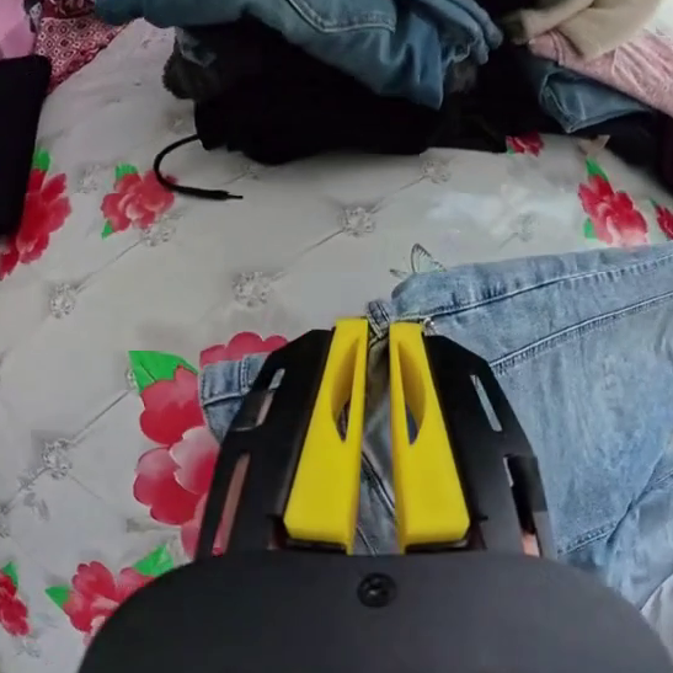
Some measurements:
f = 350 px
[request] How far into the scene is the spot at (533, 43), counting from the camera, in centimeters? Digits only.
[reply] 36.3
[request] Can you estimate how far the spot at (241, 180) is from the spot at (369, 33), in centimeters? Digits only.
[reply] 23.3
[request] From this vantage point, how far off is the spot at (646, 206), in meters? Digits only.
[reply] 0.498
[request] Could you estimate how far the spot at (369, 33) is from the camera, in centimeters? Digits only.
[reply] 25.5
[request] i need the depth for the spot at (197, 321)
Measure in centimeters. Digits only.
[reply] 36.4
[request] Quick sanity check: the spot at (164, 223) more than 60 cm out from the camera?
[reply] No.
